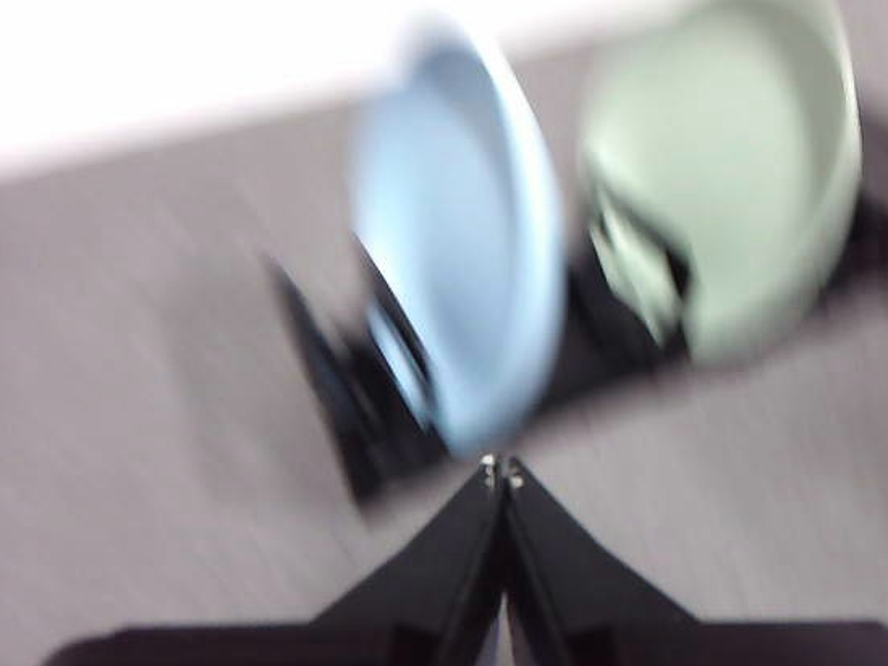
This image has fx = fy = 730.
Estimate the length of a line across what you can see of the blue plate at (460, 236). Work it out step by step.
Actual size ~ 21.4 cm
Edge pixels: (427, 34), (495, 445)
Apparent size = sqrt((495 - 427)**2 + (445 - 34)**2) = 417 px
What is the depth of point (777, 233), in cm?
40.1
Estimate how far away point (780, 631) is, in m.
0.057
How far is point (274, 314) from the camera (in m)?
0.534
